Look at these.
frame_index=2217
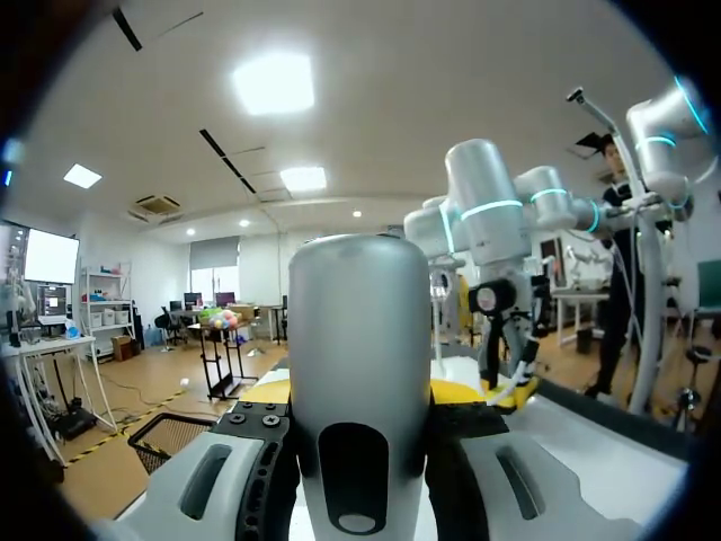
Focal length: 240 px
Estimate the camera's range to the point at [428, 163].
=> 2.94 m.
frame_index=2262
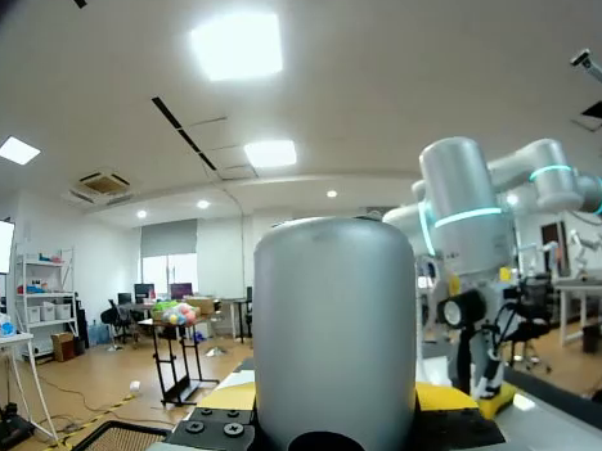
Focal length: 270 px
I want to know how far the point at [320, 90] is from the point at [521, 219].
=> 4.43 m.
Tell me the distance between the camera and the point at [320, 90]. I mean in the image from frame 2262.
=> 2.26 m.
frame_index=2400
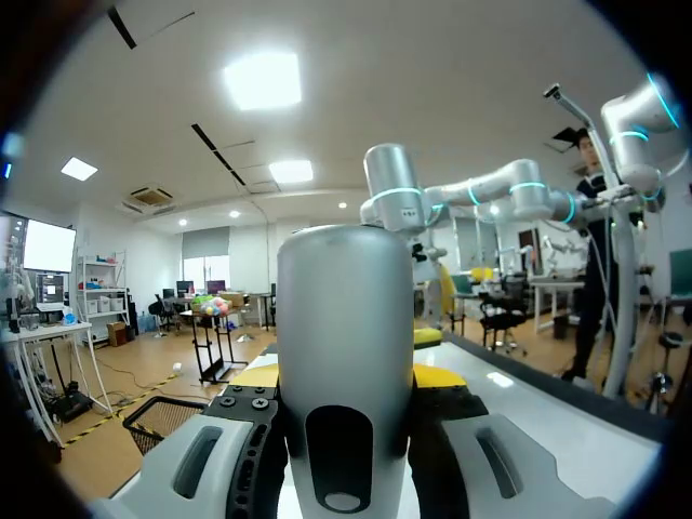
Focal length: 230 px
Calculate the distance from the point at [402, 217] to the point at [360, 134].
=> 2.48 m.
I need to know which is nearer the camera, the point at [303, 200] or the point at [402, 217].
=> The point at [402, 217].
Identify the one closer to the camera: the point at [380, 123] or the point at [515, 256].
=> The point at [380, 123].
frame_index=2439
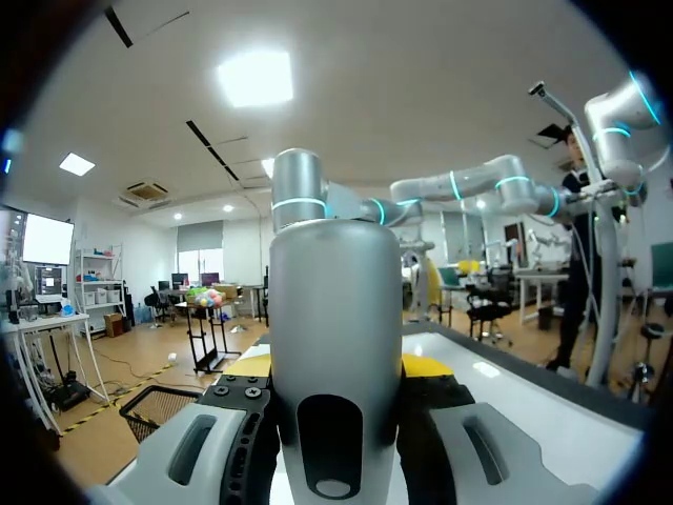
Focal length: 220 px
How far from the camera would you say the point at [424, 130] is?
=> 2.33 m.
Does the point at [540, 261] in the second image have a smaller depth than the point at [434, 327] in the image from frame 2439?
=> No.
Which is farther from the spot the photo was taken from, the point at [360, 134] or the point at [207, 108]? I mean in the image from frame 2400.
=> The point at [360, 134].
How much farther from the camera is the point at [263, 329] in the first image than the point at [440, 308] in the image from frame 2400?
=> 2.38 m.
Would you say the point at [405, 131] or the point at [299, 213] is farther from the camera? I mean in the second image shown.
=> The point at [299, 213].
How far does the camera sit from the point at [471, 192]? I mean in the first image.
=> 0.30 m.
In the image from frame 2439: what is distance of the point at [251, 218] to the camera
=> 5.00 m.
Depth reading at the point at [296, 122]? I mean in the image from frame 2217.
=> 1.91 m.
